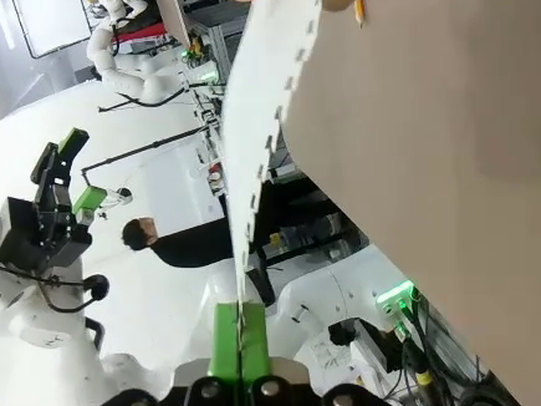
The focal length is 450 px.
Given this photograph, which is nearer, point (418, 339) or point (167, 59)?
point (418, 339)

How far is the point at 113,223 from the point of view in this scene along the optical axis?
3.336 m

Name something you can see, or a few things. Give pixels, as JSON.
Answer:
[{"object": "paper", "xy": [275, 110]}]

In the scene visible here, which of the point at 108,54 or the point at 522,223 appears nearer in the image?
the point at 522,223

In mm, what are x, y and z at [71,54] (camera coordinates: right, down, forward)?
(-2316, -1753, 4745)

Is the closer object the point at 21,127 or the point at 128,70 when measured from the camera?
the point at 128,70

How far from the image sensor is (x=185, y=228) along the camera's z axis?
8.433 feet

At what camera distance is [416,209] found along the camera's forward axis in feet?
1.476

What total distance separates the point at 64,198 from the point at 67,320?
0.187 metres

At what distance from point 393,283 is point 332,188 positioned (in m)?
0.243

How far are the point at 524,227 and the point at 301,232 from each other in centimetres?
348.7

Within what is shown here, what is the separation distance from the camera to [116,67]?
2.349 m

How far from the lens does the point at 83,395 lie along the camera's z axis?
67.0 cm

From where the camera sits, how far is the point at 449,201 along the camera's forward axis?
381 mm

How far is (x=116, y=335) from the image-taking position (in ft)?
10.157

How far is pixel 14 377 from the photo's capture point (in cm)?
277.4

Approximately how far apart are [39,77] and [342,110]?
15.408 feet

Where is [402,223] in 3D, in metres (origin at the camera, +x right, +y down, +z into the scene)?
(0.148, 0.023, 0.493)
